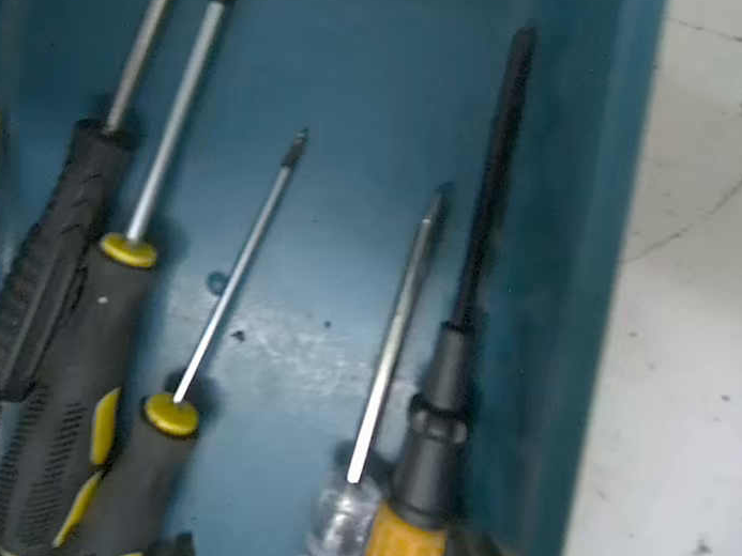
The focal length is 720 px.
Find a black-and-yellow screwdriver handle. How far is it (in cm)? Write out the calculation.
Location: (58, 450)
Opposite edges: (33, 383), (116, 418)
Apparent span = sqrt((116 - 33)**2 + (418 - 383)**2) = 90 px
Real span ~ 2.3 cm
Distance from the camera = focal length * real span / apparent span = 720 * 2.3 / 90 = 18.4 cm
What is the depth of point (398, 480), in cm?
16.8
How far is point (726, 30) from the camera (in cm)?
17.2
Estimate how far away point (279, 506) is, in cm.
19.0
